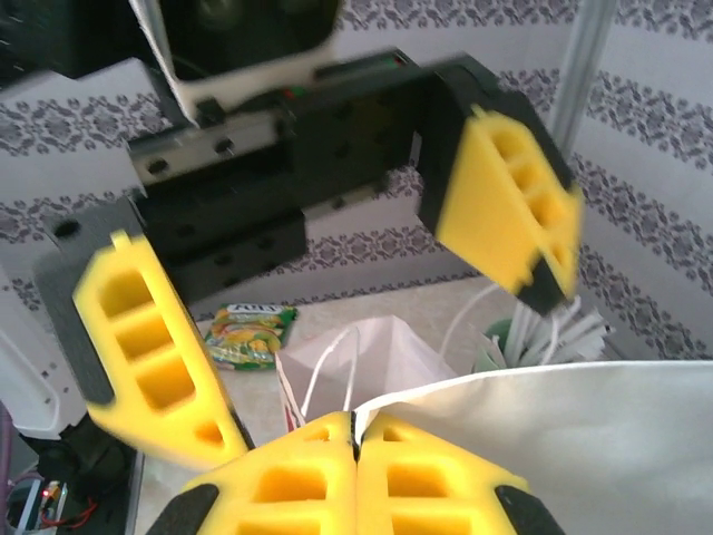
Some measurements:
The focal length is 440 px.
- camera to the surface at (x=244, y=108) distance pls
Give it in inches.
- 5.3 inches
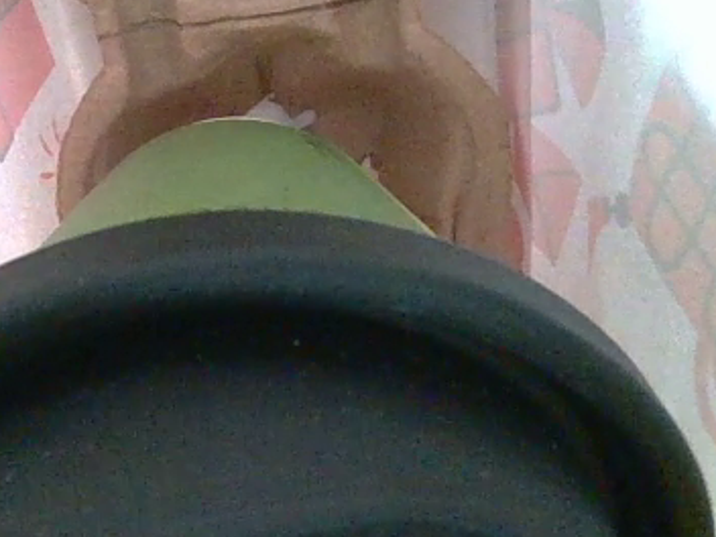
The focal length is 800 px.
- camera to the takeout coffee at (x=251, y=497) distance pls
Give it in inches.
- 2.1 inches
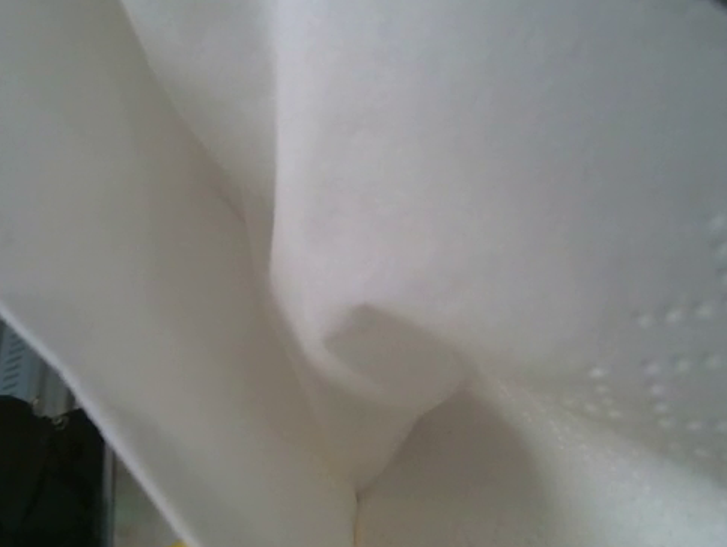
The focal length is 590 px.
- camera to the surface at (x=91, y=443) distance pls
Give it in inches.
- 19.3 inches
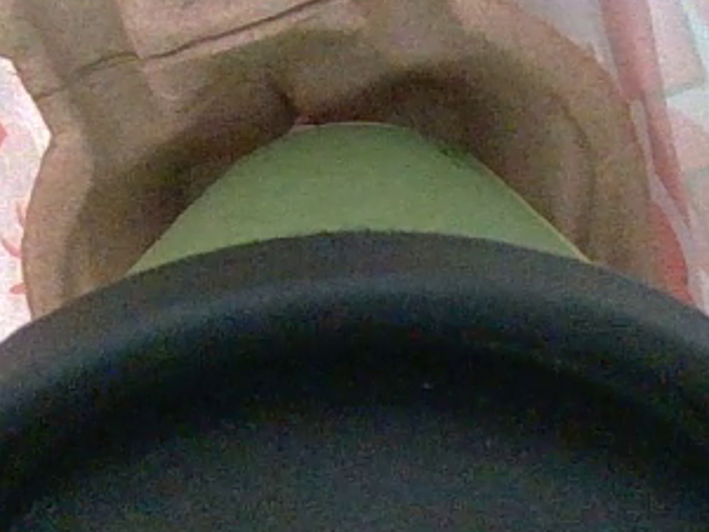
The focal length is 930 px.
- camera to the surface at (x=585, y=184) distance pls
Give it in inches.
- 6.6 inches
